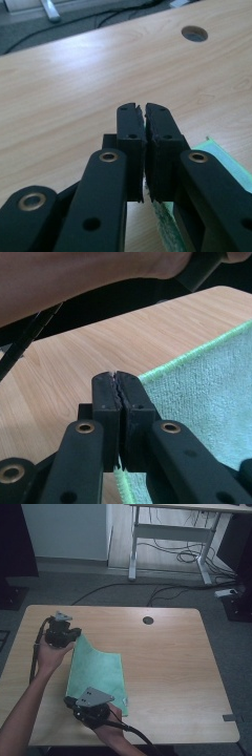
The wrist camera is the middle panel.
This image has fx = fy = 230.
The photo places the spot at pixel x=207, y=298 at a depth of 523 mm.
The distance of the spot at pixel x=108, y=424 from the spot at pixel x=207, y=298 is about 515 mm.
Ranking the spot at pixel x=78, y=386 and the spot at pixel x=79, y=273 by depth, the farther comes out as the spot at pixel x=78, y=386.
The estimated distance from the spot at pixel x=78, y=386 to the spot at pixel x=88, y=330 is 146 mm.
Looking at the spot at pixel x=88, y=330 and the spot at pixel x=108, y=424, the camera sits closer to the spot at pixel x=108, y=424.
